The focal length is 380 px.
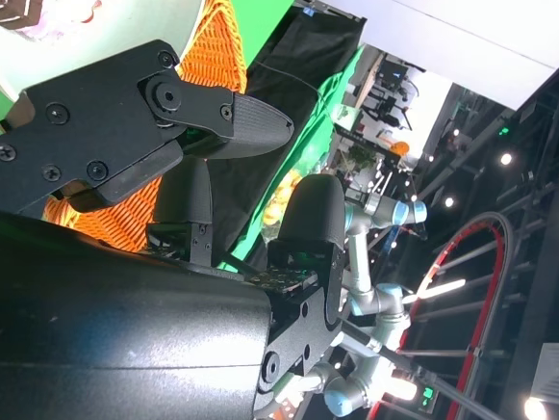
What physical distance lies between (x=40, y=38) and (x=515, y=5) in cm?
261.1

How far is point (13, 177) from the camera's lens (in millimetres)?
79

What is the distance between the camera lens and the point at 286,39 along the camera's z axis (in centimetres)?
108.5

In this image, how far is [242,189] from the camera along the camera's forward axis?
977 millimetres

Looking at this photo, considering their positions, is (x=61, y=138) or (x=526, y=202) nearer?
(x=61, y=138)

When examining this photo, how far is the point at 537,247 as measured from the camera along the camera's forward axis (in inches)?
163.63

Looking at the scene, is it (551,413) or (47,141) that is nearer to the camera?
(47,141)

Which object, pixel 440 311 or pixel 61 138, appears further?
pixel 440 311

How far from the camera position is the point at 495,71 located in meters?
2.46

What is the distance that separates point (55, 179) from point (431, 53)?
9.687 ft

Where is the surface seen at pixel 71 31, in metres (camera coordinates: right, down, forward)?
(-0.165, -0.141, 0.288)

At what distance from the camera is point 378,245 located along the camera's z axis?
6.20 meters

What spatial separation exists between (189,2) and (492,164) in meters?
6.11

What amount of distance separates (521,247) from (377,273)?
7.602ft

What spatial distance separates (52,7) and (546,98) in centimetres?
604.0

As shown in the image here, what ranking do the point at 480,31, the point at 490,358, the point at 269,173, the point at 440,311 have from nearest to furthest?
the point at 269,173 → the point at 480,31 → the point at 490,358 → the point at 440,311

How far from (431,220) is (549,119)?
2.15m

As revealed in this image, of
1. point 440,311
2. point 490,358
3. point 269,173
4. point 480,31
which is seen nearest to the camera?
point 269,173

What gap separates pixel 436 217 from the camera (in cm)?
607.7

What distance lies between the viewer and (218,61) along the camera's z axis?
49.3 centimetres

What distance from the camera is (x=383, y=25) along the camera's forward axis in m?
2.61

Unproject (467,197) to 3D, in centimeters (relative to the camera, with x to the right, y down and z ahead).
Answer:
(296.8, -19.1, 590.4)

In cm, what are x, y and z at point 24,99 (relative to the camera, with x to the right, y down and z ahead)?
(-5.8, -2.5, 8.3)
